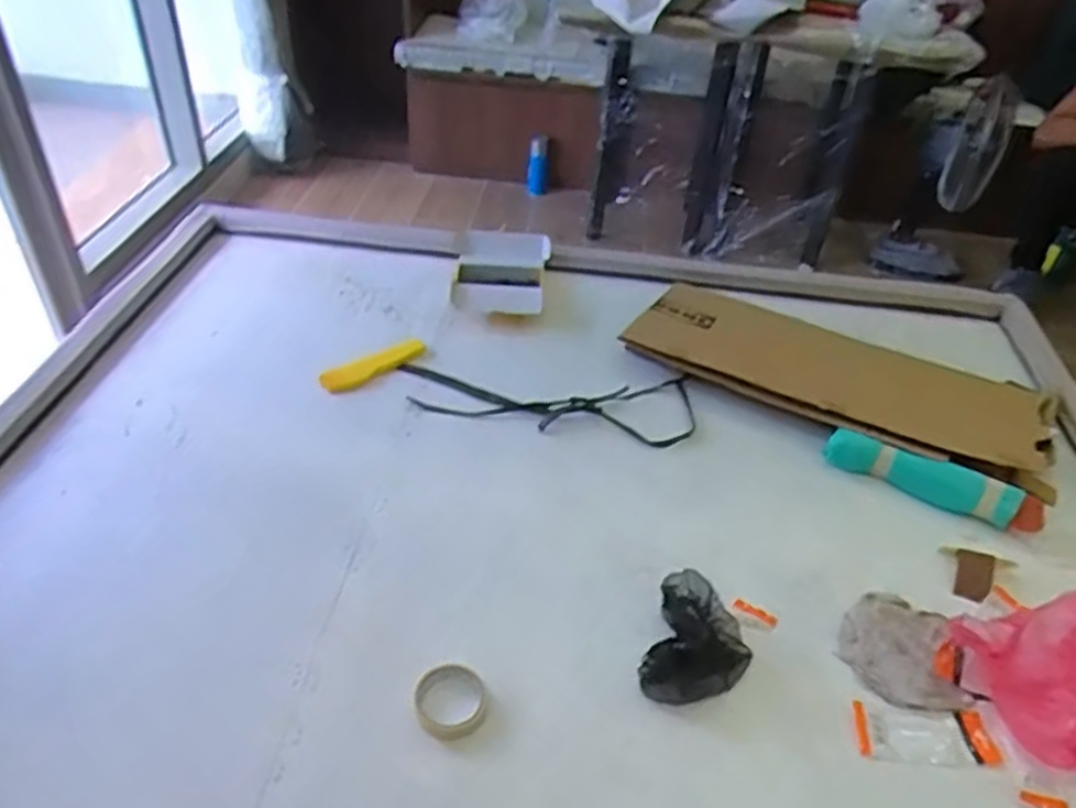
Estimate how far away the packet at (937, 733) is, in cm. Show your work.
Edges: (854, 733), (998, 744)
Real size ≈ 18.2 cm
Apparent size = sqrt((998 - 854)^2 + (744 - 733)^2) = 144 px
Focal length ≈ 790 px
Depth = focal length * real size / apparent size = 790 * 18.2 / 144 = 99.8 cm
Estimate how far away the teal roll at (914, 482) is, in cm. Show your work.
Edges: (825, 445), (1019, 511)
Real size ≈ 33.9 cm
Apparent size = sqrt((1019 - 825)^2 + (511 - 445)^2) = 205 px
Depth = focal length * real size / apparent size = 790 * 33.9 / 205 = 130.6 cm
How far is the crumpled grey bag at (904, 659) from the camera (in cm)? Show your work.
Edges: (836, 641), (973, 699)
Real size ≈ 20.3 cm
Apparent size = sqrt((973 - 836)^2 + (699 - 641)^2) = 149 px
Depth = focal length * real size / apparent size = 790 * 20.3 / 149 = 107.6 cm
